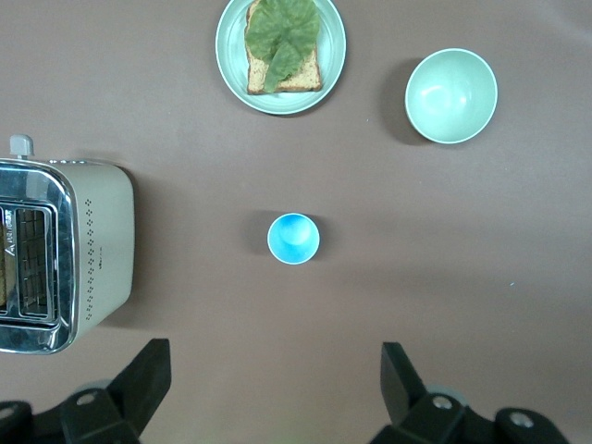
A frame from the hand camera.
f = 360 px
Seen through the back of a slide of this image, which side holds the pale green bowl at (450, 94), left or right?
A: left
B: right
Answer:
A
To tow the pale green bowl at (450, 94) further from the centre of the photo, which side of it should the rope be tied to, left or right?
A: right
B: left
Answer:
A
